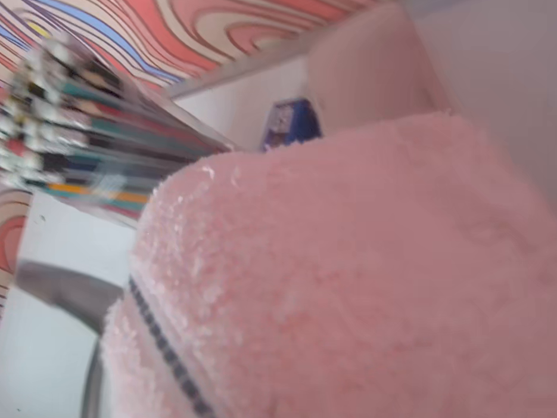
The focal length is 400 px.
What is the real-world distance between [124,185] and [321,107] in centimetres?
13.8

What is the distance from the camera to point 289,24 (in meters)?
0.373

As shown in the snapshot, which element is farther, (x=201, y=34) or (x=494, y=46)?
(x=201, y=34)

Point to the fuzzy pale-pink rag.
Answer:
[436, 336]

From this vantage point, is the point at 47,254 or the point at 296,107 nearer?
the point at 296,107

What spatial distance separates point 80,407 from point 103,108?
1.046ft

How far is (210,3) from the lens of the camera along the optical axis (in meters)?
0.356

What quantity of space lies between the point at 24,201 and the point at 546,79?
28.18 inches

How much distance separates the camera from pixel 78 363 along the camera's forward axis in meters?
0.398

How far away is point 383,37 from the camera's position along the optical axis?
0.264 m

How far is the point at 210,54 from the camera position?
42.0 centimetres

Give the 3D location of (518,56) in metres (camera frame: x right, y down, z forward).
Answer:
(0.127, -0.079, 0.255)

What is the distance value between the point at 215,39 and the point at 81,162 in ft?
0.829

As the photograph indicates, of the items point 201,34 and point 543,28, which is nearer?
point 543,28

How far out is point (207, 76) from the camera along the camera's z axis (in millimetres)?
419

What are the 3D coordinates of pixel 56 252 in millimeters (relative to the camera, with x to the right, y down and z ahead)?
(-299, 56, 491)

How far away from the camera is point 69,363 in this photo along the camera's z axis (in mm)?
409

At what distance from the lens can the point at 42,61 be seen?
0.174 m
